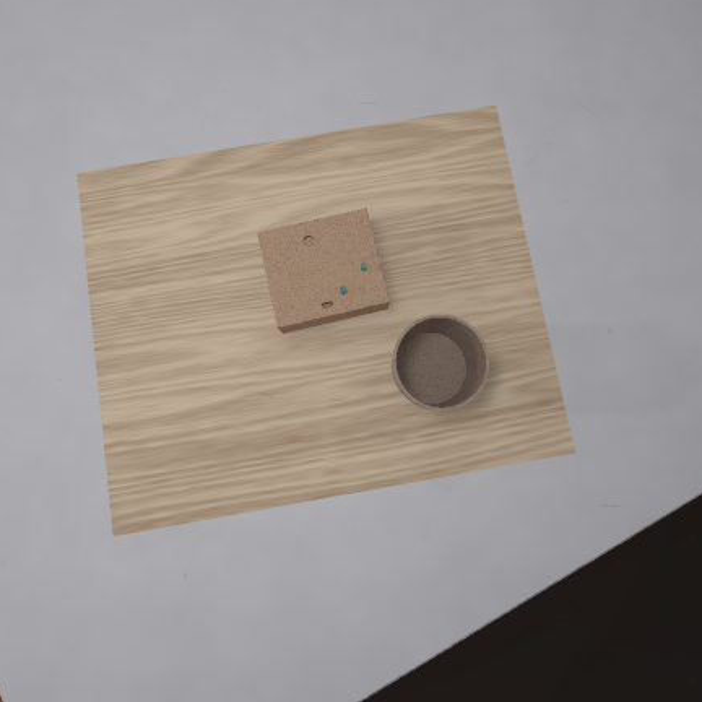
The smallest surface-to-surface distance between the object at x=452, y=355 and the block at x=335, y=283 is 2.6 centimeters.
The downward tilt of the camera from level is 84°.
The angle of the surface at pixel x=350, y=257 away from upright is 90°.
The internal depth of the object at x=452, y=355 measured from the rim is 5.9 centimeters.
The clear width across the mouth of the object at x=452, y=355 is 6.1 centimeters.
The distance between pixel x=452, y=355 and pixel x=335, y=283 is 10.7 centimeters.
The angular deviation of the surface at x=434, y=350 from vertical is 90°.
